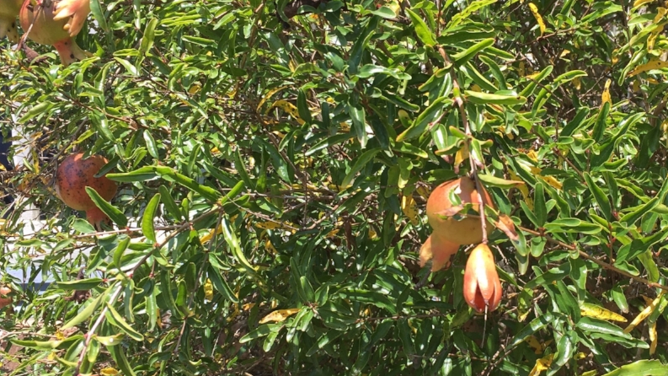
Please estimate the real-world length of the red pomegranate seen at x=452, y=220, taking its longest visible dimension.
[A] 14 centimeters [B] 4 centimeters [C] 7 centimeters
C
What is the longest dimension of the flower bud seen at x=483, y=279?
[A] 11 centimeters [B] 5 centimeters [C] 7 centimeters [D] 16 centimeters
B
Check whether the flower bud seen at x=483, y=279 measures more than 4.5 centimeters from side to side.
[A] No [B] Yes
A
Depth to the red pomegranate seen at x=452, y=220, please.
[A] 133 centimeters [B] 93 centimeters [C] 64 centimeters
B
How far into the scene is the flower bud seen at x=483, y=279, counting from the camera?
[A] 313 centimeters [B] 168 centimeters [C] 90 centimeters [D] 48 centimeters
C
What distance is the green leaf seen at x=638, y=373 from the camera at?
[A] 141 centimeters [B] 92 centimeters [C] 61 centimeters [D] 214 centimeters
B
